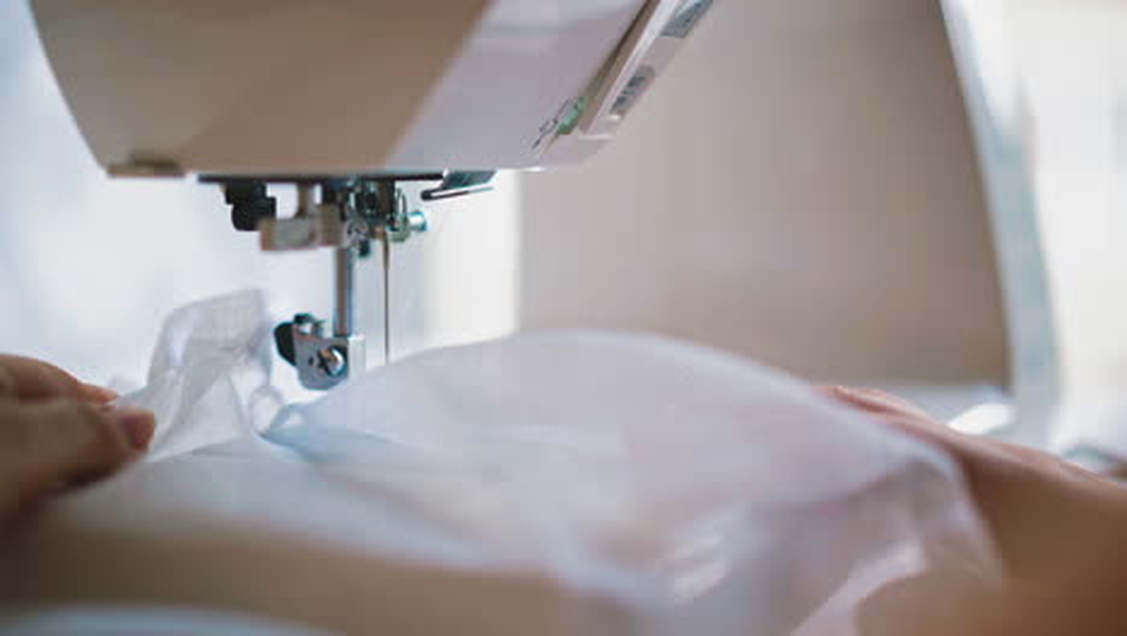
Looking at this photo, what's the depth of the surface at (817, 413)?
about 226 mm
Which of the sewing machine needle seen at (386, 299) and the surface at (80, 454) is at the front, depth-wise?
the surface at (80, 454)
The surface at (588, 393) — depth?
about 235 mm
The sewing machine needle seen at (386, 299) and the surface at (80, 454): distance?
about 121 mm
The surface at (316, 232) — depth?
about 273 mm
